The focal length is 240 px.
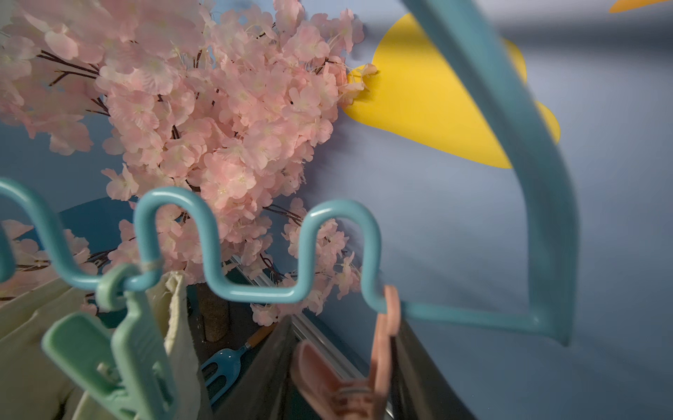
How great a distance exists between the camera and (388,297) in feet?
0.27

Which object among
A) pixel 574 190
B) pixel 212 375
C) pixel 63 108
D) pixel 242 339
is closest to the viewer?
pixel 574 190

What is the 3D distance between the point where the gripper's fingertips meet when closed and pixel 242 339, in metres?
0.54

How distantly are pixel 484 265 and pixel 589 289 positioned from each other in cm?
8.6

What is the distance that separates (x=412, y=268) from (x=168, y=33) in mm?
359

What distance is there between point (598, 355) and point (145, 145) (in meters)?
0.53

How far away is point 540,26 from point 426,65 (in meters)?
0.10

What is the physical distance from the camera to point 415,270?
0.34m

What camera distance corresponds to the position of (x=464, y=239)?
288mm

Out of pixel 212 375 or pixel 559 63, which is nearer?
pixel 559 63

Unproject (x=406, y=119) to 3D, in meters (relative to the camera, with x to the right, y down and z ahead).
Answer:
(0.086, -0.088, 0.294)

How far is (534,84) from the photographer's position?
0.21 meters

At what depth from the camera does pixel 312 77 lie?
11.09 inches

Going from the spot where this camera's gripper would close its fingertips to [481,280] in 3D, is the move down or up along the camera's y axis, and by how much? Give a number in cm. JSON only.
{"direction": "down", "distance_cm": 4.6}

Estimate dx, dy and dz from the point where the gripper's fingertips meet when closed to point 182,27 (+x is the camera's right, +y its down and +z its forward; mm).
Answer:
(-121, -173, 88)

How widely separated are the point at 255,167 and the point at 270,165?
2.0 cm

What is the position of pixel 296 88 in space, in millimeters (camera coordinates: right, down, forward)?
(-44, -109, 256)

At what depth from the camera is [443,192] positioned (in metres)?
0.29

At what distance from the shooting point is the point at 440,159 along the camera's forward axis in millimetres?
282

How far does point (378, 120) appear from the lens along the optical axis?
31.6 cm

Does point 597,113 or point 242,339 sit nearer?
point 597,113

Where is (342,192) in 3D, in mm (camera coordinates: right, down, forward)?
(10, -6, 388)

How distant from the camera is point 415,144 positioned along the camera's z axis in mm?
294

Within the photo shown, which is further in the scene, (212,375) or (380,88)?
(212,375)

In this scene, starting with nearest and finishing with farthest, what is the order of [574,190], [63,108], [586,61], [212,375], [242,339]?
[586,61]
[574,190]
[63,108]
[212,375]
[242,339]

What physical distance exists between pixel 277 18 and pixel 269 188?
0.753 ft

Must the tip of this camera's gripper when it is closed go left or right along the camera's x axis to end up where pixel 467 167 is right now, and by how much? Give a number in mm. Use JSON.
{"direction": "right", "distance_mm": 146}
